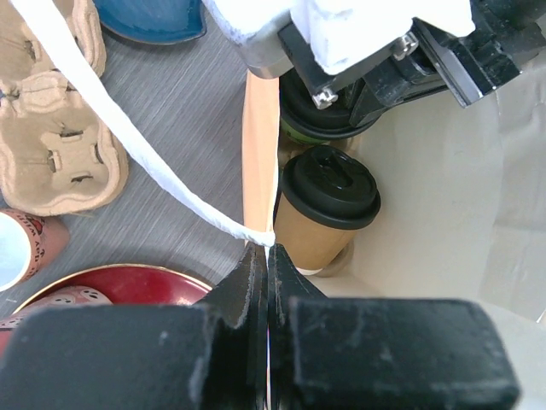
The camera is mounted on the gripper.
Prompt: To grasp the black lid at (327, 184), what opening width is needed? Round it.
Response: Approximately 8 centimetres.

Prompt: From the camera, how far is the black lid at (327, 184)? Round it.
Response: Approximately 27 centimetres.

